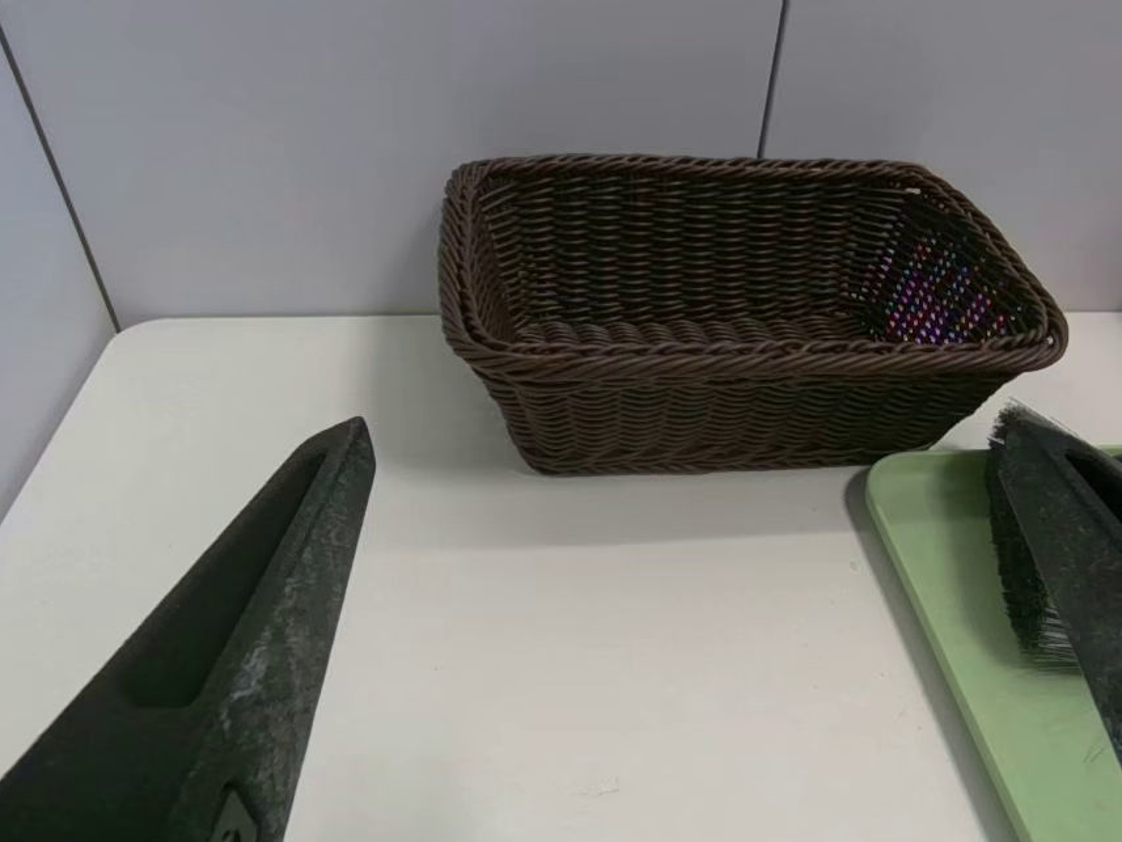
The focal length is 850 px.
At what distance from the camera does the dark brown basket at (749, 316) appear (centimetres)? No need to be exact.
55
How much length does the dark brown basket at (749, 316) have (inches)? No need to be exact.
12
